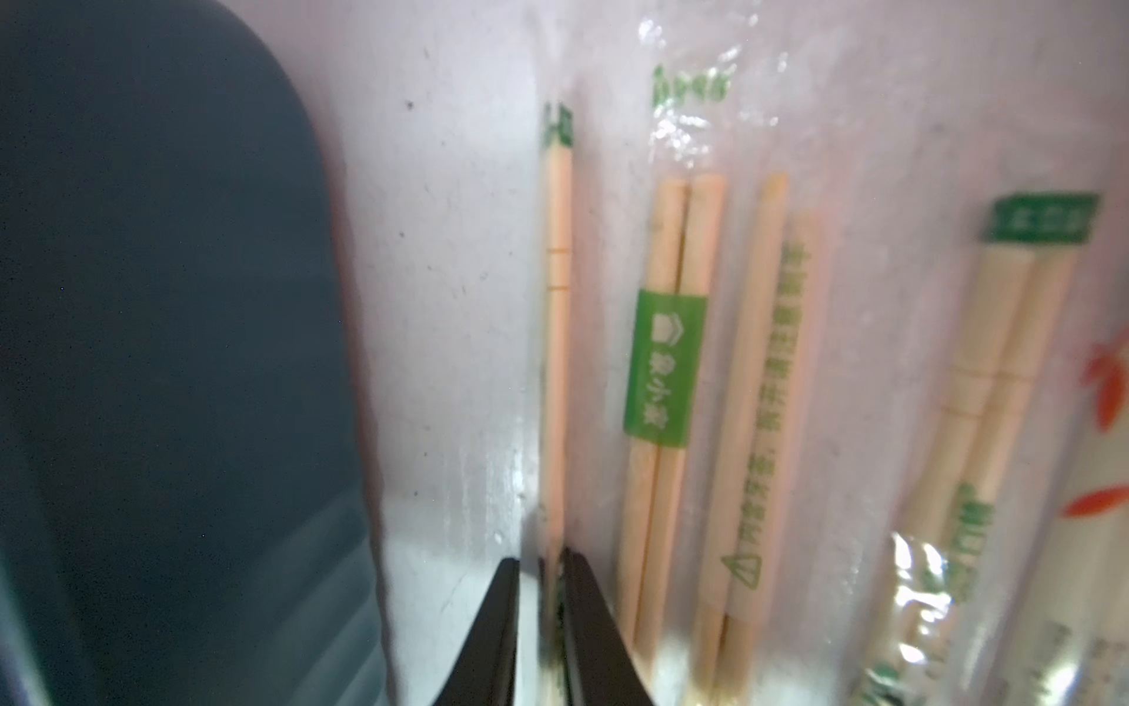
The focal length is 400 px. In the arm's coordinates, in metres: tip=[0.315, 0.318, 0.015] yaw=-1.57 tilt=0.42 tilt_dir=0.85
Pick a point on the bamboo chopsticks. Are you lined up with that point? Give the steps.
Bamboo chopsticks: at (669, 245)
Going straight down, the gripper lands at: (550, 578)
Offset right in the image ≈ 0.023 m
Offset up in the image ≈ 0.072 m
Image right, in the arm's axes = (cos(yaw), sin(yaw)) = (cos(-1.57), sin(-1.57)) = (0.001, -1.000)
Image up, in the arm's axes = (-sin(yaw), cos(yaw)) = (1.000, 0.001)
Move = offset right × image right + offset up × image up = 0.023 × (0.001, -1.000) + 0.072 × (1.000, 0.001) = (0.072, -0.023) m
Goal = tip + move = (0.315, 0.318) + (0.072, -0.023) = (0.387, 0.295) m
Length of the move = √(0.072² + (-0.023)²) = 0.076 m
Lined up (within 0.02 m)? 0.076 ≥ 0.02, so no
